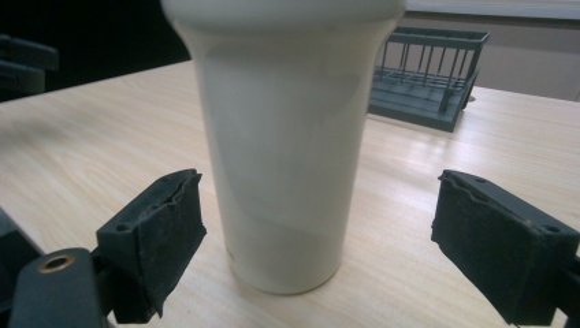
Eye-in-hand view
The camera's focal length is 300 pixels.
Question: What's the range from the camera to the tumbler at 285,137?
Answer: 11.8 cm

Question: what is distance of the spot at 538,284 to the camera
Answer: 6.4 cm

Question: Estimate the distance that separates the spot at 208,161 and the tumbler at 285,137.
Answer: 20.2 cm

